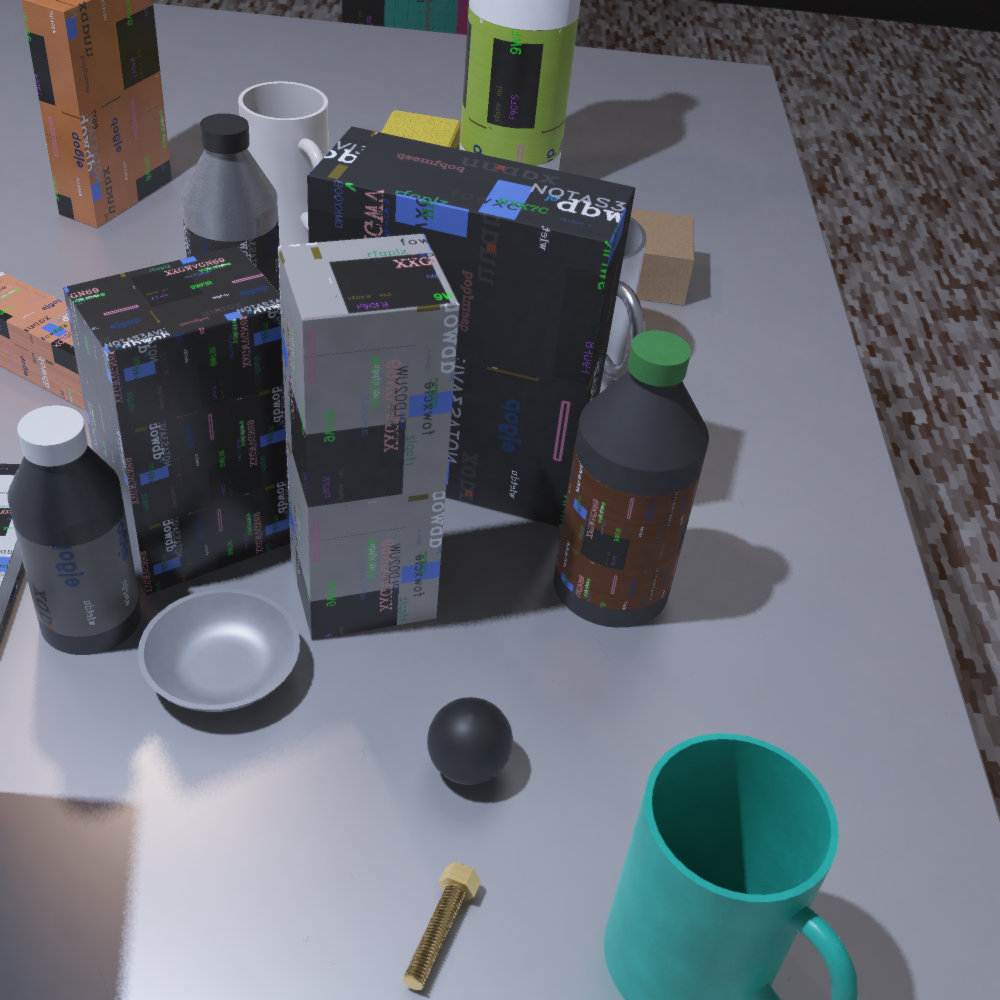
Give me the direct distance from the ball at 470,740 to the box at 188,409. Round it.
22 centimetres
How far does the camera sit from the box at 188,409? Round it.
62 centimetres
What's the straight distance from the bottle at 73,536 over to point 930,68? Round it.
344 centimetres
Measure the straight-line distance from point 908,179 to point 438,434. Round it.
265 centimetres
Relative to the camera, is point 614,359 farther off than the ball at 470,740?
yes
How far from the camera would you say point 908,179 is? Round it.
293 centimetres
How long would a straight line from point 218,233 to point 556,250 be? Round it.
26 centimetres
Work out how far the bottle at 73,536 is from the camera's viewpoint. Round it.
60 centimetres
